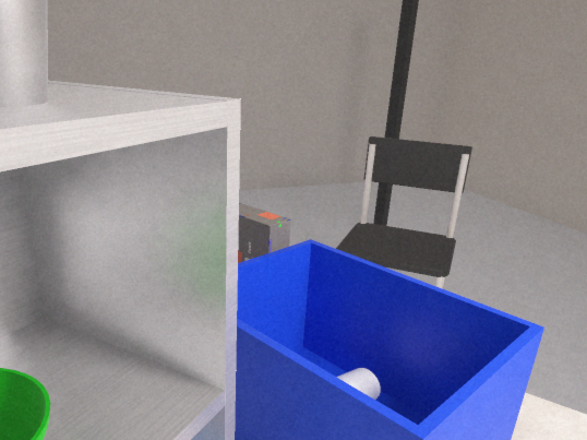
(1) Is the spot at (542, 367) more than 200 in from where the picture was taken?
Solution: No.
(2) Which one's further back, the spot at (13, 433) or the spot at (534, 356)?
Solution: Farther: the spot at (534, 356)
(3) From where the camera stands, is the spot at (57, 179) or the spot at (296, 344) closer?
Solution: The spot at (57, 179).
(4) Tell me how far into the scene the spot at (191, 414) sits, measured from the camera.
Solution: I'd estimate 15.4 in.
(5) How far from the spot at (296, 344) is the spot at (191, 414)?
Solution: Straight line: 22.0 in.
(6) The spot at (207, 268) — depth?
Solution: Roughly 15.5 in from the viewpoint.
(7) Can you estimate how far the spot at (534, 356) is from the spot at (542, 367)?
Solution: Close to 66.3 in.
(8) Please determine how far apart the spot at (57, 179) and the spot at (207, 268) are.
Solution: Roughly 6.9 in.
